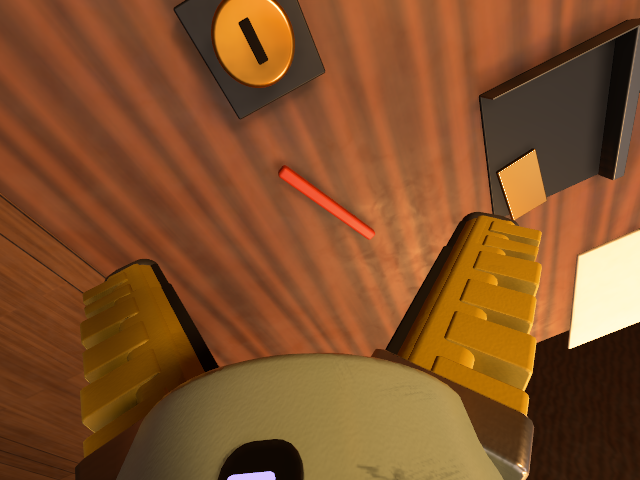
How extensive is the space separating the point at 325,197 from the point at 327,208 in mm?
14

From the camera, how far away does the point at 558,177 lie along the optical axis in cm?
38.8

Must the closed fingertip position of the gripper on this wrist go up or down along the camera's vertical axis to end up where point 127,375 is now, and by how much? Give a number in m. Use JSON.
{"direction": "down", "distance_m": 0.020}

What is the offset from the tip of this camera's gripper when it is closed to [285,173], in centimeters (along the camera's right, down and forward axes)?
(-3.4, -8.3, 19.9)

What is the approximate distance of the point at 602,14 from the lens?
0.293 meters

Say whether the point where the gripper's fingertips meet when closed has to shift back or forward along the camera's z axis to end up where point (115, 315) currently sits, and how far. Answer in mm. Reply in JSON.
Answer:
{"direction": "back", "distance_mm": 34}

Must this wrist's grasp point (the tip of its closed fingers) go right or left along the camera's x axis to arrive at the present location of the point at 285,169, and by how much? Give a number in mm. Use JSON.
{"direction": "left", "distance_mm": 33}

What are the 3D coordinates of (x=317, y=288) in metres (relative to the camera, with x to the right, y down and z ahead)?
(-0.004, 0.072, 0.435)

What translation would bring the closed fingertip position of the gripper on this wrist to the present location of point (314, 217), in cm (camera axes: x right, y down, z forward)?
(-0.3, -3.9, 25.1)

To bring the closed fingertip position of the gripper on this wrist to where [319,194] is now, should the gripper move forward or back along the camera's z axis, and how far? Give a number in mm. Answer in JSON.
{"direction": "forward", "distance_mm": 219}

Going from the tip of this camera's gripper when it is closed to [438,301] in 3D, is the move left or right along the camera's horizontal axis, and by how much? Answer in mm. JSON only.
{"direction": "right", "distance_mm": 33}

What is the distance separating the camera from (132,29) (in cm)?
24.3

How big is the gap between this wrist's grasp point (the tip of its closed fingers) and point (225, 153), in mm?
238

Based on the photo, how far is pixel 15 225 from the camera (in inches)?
40.39

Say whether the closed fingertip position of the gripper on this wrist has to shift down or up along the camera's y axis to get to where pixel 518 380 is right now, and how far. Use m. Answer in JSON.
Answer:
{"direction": "down", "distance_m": 0.016}

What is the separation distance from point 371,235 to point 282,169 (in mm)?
144

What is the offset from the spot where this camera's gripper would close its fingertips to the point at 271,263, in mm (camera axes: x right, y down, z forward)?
(-62, 21, 279)

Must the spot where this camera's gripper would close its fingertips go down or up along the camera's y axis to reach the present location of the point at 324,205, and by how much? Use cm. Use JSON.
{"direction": "up", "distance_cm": 5.2}

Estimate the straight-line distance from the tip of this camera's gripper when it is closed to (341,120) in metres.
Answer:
0.237
